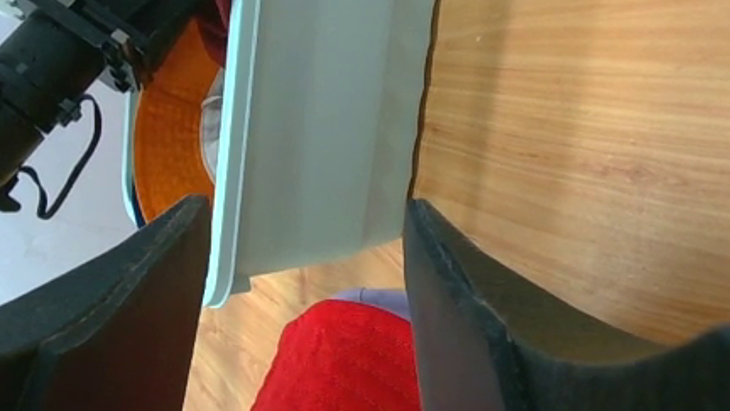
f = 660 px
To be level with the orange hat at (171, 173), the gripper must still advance twenty centimetres.
